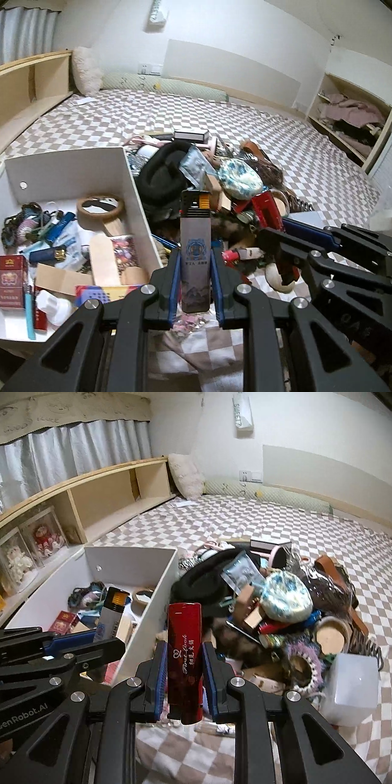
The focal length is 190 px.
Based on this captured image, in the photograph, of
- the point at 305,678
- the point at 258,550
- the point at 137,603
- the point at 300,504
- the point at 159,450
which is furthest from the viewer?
the point at 159,450

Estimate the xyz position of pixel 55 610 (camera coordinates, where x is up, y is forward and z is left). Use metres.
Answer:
(-0.046, 0.334, 0.319)

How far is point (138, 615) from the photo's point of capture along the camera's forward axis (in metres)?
0.385

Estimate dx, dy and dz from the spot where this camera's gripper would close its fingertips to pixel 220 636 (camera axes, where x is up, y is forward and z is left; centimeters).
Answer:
(-2.8, 14.6, -4.3)

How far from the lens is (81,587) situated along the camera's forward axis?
42.9 centimetres

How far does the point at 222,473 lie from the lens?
1.185m

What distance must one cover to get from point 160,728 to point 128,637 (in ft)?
0.509

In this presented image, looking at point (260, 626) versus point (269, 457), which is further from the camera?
point (269, 457)

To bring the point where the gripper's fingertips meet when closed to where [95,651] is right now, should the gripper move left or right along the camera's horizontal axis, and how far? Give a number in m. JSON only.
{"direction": "left", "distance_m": 0.063}

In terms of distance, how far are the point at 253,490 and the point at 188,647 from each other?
125.2cm

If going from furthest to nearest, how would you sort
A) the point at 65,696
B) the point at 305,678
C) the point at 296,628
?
the point at 296,628
the point at 305,678
the point at 65,696

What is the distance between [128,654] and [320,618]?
0.292 metres

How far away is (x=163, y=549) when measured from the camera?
1.290 feet

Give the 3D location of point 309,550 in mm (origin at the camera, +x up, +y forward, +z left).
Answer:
(144, 585, -418)

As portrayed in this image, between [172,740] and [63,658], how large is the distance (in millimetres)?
211

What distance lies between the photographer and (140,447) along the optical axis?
1.084 metres

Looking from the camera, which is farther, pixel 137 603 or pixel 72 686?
pixel 137 603

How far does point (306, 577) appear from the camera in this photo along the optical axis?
11.75 inches

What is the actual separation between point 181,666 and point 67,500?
2.411 ft

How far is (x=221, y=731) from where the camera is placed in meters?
0.197

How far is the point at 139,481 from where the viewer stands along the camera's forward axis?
1.107 metres

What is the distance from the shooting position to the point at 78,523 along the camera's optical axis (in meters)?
0.596

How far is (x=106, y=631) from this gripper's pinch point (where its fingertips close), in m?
0.063

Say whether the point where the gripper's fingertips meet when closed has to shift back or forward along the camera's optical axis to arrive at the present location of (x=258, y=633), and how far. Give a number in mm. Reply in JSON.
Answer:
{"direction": "forward", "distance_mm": 133}

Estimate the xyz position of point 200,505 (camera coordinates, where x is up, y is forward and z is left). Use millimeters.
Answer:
(485, 1012, -28)

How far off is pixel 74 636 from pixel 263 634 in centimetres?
23.5

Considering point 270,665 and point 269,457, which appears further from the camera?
point 269,457
